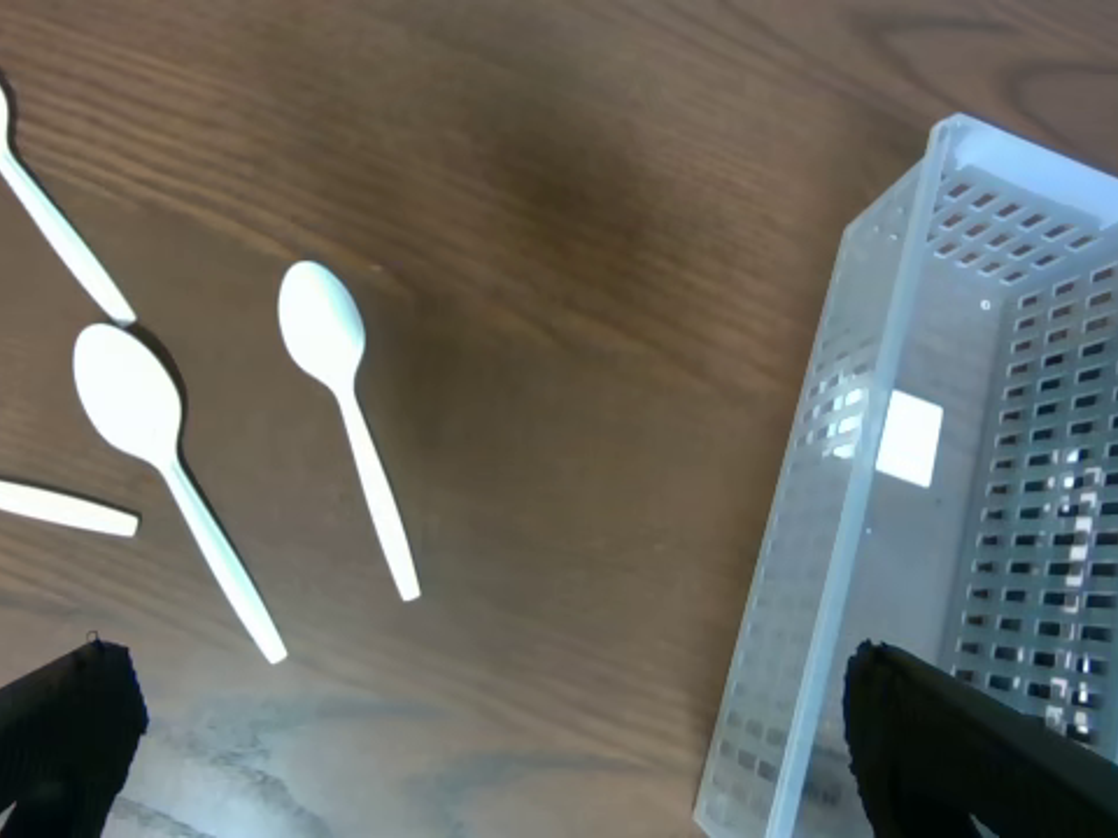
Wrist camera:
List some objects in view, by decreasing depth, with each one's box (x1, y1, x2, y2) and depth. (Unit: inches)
- white plastic spoon: [277, 261, 419, 601], 14.1 in
- white plastic spoon: [75, 324, 286, 663], 13.4 in

